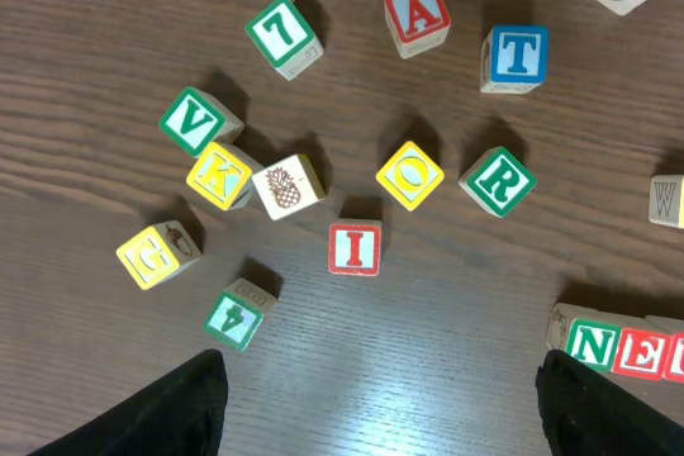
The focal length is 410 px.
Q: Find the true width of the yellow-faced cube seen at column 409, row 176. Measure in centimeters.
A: 3.0 centimeters
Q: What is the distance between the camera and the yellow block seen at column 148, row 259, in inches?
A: 9.8 inches
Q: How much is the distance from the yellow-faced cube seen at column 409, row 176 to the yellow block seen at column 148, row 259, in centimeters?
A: 16.5 centimeters
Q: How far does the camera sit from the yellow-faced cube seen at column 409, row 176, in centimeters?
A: 23.6 centimeters
